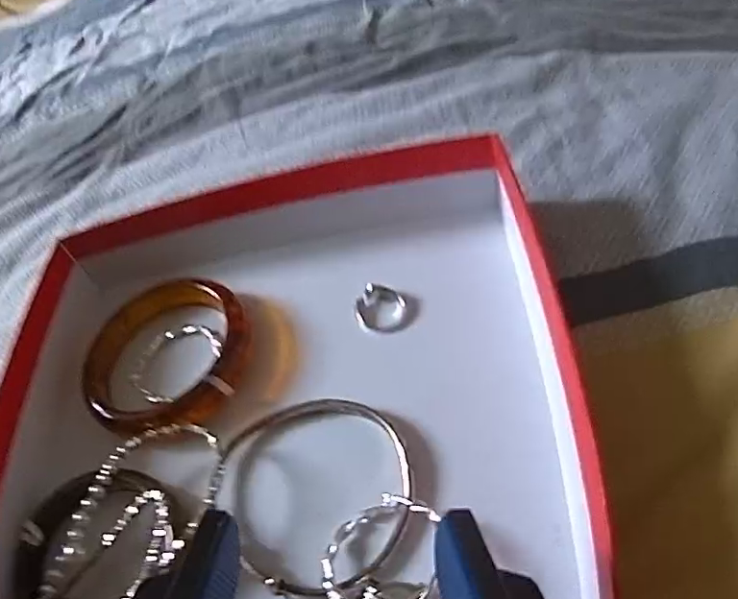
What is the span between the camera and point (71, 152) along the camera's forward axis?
425mm

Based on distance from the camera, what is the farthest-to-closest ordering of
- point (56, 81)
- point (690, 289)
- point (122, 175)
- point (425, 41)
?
point (56, 81) > point (425, 41) > point (122, 175) > point (690, 289)

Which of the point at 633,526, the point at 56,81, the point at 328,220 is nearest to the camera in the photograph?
the point at 633,526

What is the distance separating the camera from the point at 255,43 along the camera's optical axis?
0.49m

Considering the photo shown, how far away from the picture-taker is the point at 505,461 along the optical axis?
7.01 inches

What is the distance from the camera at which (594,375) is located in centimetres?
18.8

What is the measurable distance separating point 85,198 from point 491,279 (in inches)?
10.90

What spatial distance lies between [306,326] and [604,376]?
0.376 ft

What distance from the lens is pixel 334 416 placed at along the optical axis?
0.20 meters

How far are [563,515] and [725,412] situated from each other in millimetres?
65

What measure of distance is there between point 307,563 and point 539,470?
78 mm

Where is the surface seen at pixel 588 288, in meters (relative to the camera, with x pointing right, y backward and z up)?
(0.083, -0.212, 0.006)

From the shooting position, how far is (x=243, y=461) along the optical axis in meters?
0.20

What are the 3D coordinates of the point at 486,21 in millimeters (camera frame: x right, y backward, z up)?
(90, -408, 213)

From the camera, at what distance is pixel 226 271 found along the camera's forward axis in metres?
0.26

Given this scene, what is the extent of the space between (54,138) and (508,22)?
15.42 inches

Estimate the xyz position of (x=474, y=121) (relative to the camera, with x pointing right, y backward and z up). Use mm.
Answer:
(55, -298, 94)

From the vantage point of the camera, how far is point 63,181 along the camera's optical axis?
0.39m

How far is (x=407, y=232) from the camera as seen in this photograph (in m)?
0.25

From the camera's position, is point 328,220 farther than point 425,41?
No

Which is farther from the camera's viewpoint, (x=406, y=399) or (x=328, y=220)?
(x=328, y=220)

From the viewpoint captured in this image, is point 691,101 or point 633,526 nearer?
point 633,526

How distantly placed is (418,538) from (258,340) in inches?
4.11
